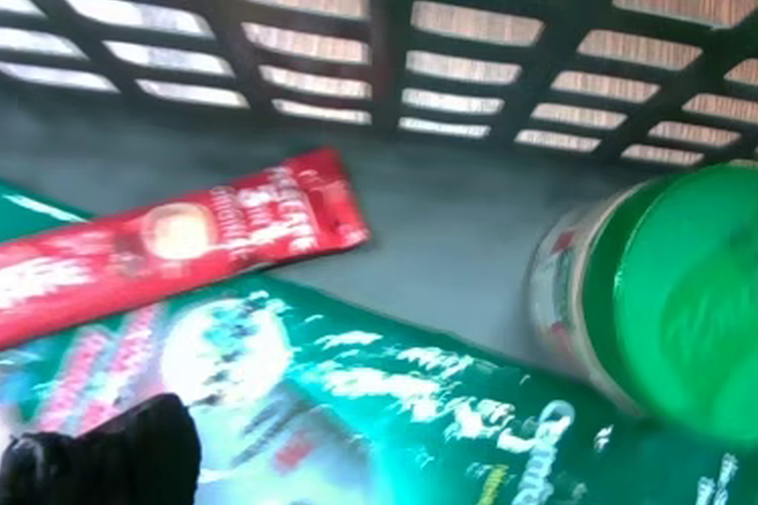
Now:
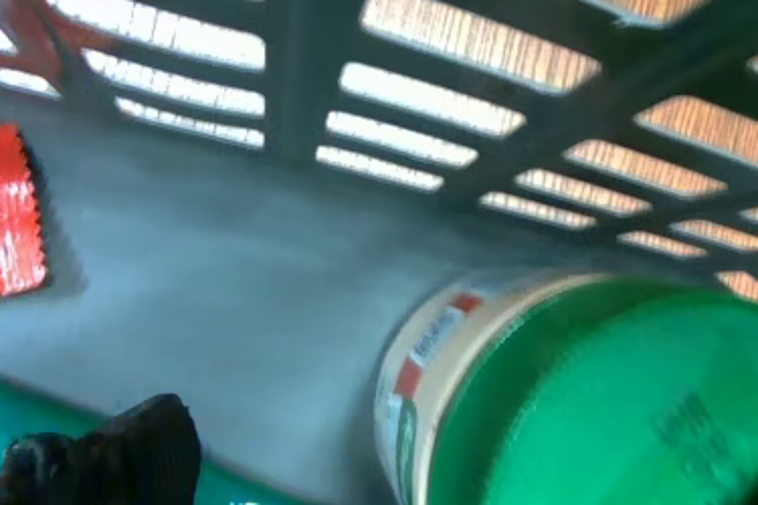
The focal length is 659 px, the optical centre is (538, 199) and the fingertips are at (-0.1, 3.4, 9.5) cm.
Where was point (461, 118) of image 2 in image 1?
[622, 94]
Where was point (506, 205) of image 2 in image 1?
[640, 153]
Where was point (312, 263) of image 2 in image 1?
[507, 211]
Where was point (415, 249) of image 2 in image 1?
[570, 195]
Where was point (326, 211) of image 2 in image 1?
[517, 177]
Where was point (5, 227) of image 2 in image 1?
[337, 209]
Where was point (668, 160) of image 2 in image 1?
[748, 99]
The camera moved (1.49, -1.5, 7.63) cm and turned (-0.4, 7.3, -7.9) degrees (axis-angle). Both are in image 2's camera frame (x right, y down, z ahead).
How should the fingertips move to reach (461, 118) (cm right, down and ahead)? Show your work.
In image 1: (622, 94)
Lens distortion: small
Without the rotation = (622, 94) rotated by (0.4, -7.3, 7.9) degrees = (552, 97)
Shift in x = 552 - 461 = 91 px
Pixels from centre = 552 - 538 = 14 px
Depth = (focal length * move right - pixels from centre * move ahead) / shift = (659 * 1.49 - 14 * 7.63) / 91 = (981.91 - 106.82) / 91 = 875.09 / 91 = 9.6 cm
Right of the camera = (x - centre x) * depth / focal length = (461 - 538) * 9.6 / 659 = -1.1 cm
Down from the camera = (y - centre y) * depth / focal length = (118 - 199) * 9.6 / 659 = -1.2 cm
From the fingertips = (right, down, depth) - fingertips = (-1.1, -1.2, 9.6) - (-0.1, 3.4, 9.5) = (-1.0, -4.6, 0.1) cm
Is that point where the fingertips would close? no
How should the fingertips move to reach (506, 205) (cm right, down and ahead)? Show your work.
In image 1: (640, 153)
Lens distortion: small
Without the rotation = (640, 153) rotated by (0.4, -7.3, 7.9) degrees = (561, 158)
Shift in x = 561 - 506 = 55 px
Pixels from centre = 561 - 538 = 23 px
Depth = (focal length * move right - pixels from centre * move ahead) / shift = (659 * 1.49 - 23 * 7.63) / 55 = (981.91 - 175.49) / 55 = 806.42 / 55 = 14.7 cm
Right of the camera = (x - centre x) * depth / focal length = (506 - 538) * 14.7 / 659 = -0.7 cm
Down from the camera = (y - centre y) * depth / focal length = (205 - 199) * 14.7 / 659 = 0.1 cm
From the fingertips = (right, down, depth) - fingertips = (-0.7, 0.1, 14.7) - (-0.1, 3.4, 9.5) = (-0.6, -3.3, 5.2) cm
Is that point where the fingertips would close? no
